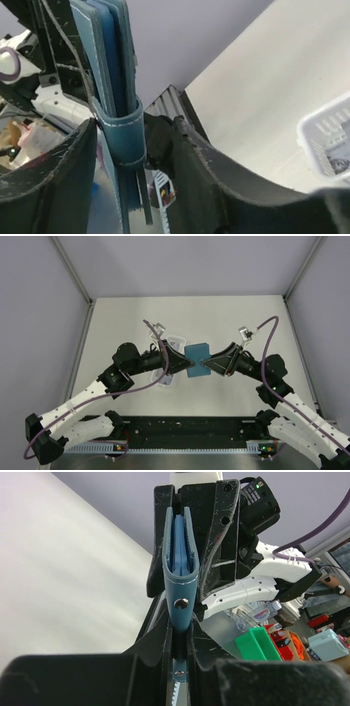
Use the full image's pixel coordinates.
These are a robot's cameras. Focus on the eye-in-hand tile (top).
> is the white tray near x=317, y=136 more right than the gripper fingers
Yep.
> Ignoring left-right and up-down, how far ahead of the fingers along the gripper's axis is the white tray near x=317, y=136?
Approx. 13.9 centimetres.
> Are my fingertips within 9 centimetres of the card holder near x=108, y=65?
Yep.
